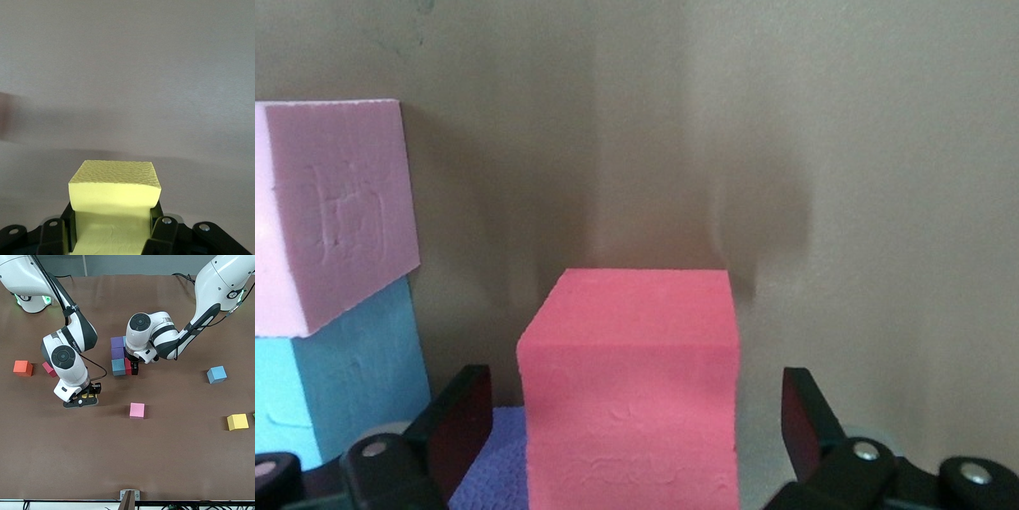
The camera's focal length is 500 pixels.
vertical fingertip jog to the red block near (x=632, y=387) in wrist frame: 0.7 inches up.
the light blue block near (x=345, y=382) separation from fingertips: 3.6 inches.
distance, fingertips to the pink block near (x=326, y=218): 4.3 inches.
